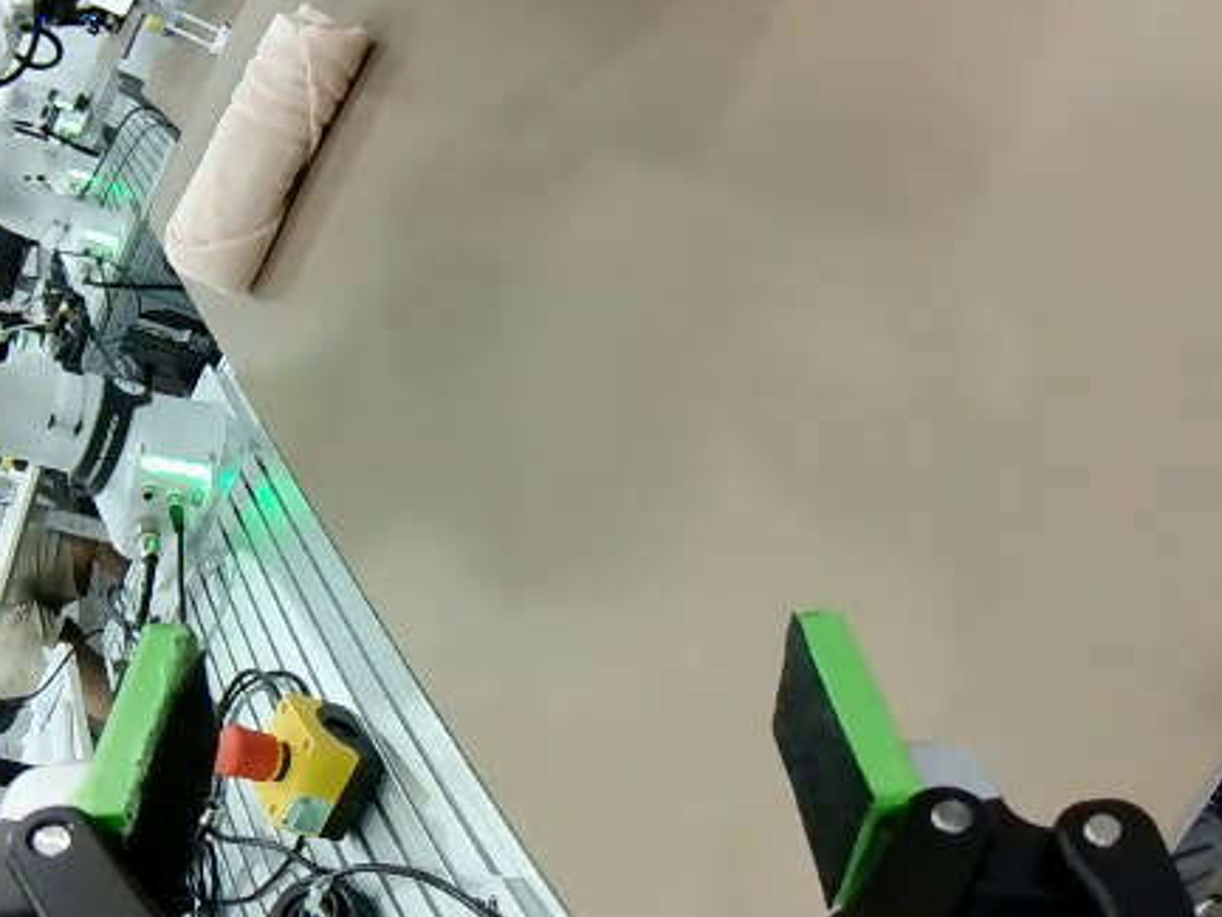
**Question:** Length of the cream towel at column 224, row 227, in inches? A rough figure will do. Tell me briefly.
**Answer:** Estimated 8 inches.

